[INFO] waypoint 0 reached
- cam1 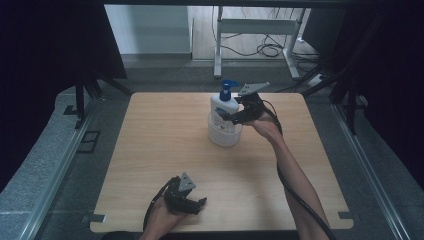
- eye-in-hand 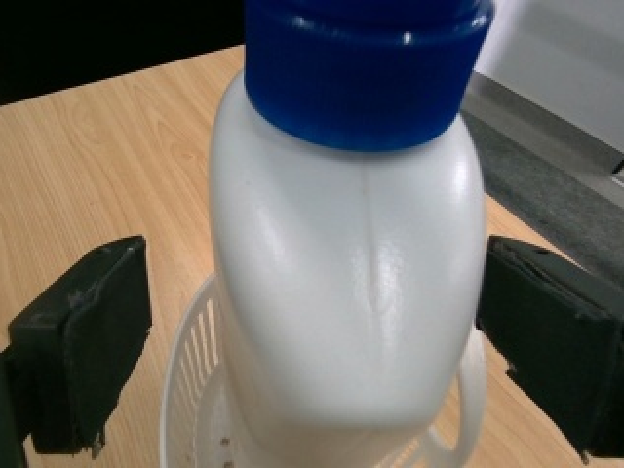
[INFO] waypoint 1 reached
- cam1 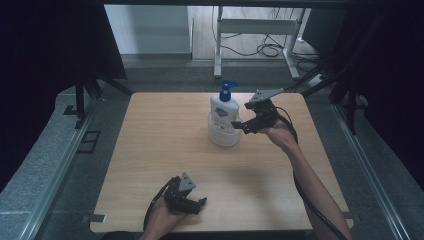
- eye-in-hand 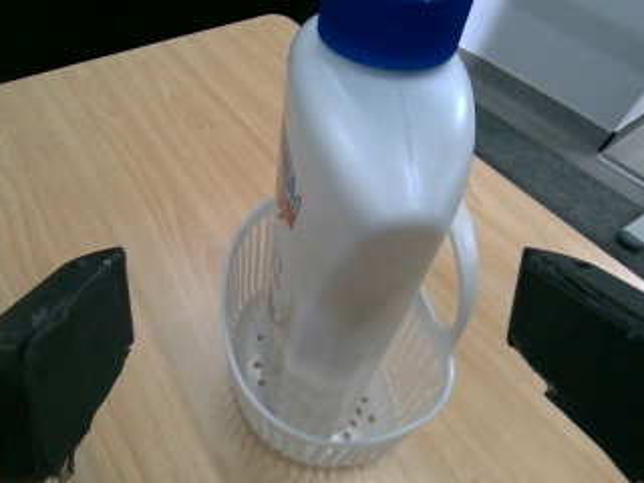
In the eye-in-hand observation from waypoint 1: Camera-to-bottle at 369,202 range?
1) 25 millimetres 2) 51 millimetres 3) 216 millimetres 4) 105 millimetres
4
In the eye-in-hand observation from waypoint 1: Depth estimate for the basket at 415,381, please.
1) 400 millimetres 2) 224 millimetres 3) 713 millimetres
2
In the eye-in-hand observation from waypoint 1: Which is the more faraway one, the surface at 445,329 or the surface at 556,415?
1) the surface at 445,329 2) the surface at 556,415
2
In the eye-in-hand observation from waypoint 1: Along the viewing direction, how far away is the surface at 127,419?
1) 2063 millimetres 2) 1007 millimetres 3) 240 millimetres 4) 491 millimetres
3
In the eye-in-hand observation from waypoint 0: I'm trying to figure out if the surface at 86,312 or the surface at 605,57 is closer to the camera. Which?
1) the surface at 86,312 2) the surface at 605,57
1
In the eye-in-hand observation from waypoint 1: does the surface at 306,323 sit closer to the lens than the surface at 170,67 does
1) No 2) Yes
2
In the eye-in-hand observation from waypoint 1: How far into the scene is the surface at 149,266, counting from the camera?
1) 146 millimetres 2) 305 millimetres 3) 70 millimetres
2
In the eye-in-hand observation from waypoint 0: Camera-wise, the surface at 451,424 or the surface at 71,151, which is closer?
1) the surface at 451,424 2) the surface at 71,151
1
